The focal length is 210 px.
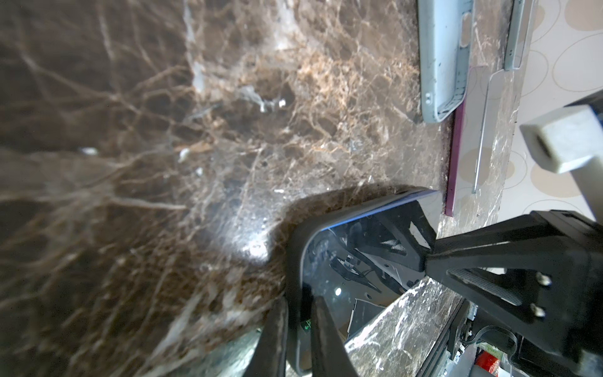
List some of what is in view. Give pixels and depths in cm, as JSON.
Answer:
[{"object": "black phone case", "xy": [295, 261], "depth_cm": 8.8}]

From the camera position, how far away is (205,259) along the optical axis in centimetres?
7.2

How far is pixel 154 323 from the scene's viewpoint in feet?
0.214

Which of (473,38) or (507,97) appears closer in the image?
(473,38)

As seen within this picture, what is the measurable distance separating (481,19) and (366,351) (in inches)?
12.72

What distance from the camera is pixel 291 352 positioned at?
95 millimetres

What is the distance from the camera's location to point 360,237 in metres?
0.115

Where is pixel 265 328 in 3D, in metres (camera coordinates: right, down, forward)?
(-0.011, 0.046, 0.073)

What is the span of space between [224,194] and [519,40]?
18.71 inches

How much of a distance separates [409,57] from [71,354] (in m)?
0.198

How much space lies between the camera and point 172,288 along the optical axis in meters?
0.067

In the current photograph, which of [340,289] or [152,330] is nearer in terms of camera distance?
[152,330]

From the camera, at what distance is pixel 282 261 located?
95 millimetres

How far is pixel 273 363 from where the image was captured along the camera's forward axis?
6.1 centimetres

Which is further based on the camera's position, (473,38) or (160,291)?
(473,38)

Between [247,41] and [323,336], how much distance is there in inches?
3.73

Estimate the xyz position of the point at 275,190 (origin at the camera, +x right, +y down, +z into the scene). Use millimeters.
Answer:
(-9, 1, 87)

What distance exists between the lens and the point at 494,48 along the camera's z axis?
273 millimetres
